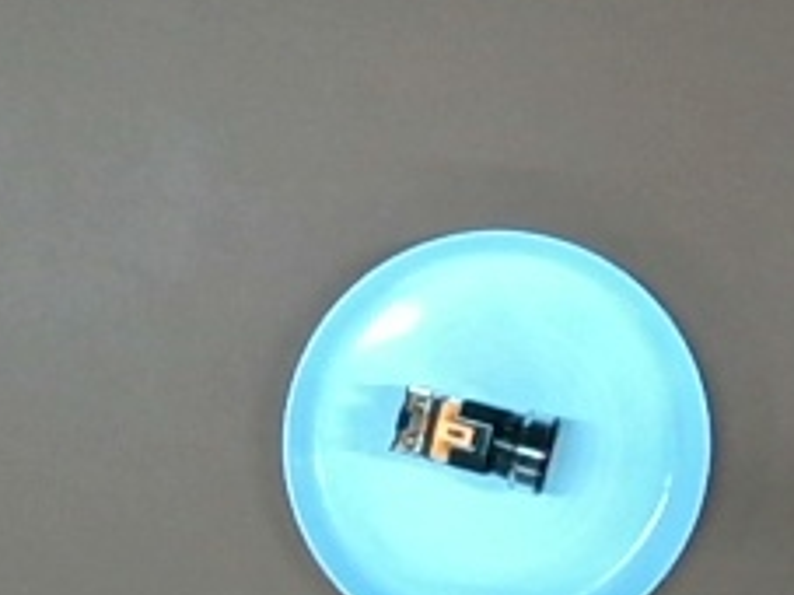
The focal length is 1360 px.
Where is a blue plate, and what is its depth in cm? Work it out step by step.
Location: (484, 568)
Opposite edges: (285, 444), (708, 444)
Size in pixels = 708 − 285 = 423 px
True size ≈ 18.7 cm
Depth = focal length × true size / size in pixels = 1360 × 18.7 / 423 = 60.1 cm
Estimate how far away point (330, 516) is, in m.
0.602
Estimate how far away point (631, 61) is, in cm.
61.2
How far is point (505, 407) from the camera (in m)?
0.589
